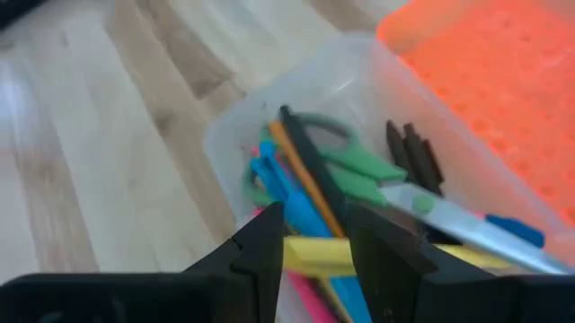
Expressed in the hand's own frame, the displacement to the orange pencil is 2 centimetres left, 2 centimetres up and 7 centimetres forward.
